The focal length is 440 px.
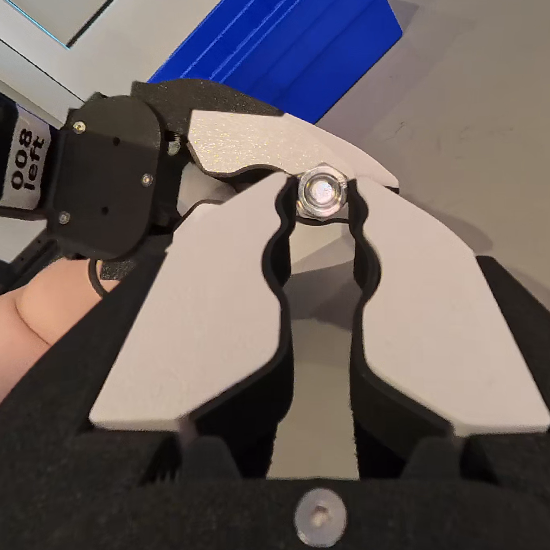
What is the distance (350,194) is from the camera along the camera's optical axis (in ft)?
0.374

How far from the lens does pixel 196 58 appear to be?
53.4 cm

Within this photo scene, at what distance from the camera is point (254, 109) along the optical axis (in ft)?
0.580

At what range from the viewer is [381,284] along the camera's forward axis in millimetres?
86

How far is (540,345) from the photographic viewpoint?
72 millimetres

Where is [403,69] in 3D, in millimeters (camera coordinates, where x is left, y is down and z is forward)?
(-121, -192, 370)

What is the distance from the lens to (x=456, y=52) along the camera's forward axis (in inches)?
13.00

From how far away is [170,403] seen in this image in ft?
0.229

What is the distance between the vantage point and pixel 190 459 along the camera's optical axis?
6.3 cm

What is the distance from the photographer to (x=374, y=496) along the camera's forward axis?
0.054 metres
